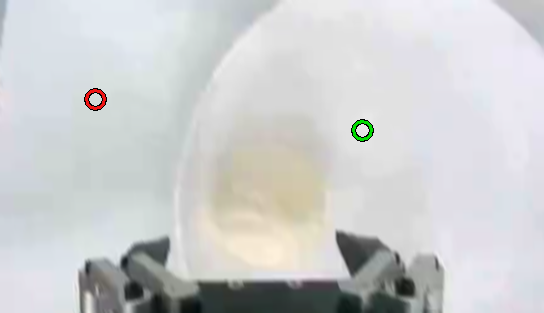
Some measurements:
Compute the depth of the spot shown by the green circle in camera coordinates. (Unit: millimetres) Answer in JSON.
{"result_mm": 305}
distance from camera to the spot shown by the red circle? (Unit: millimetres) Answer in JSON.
{"result_mm": 260}
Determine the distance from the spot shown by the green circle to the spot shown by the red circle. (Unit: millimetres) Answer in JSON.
{"result_mm": 186}
